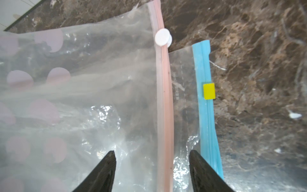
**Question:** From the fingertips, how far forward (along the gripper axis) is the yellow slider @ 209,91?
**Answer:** 34 millimetres.

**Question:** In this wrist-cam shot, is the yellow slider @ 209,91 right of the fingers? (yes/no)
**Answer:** Yes.

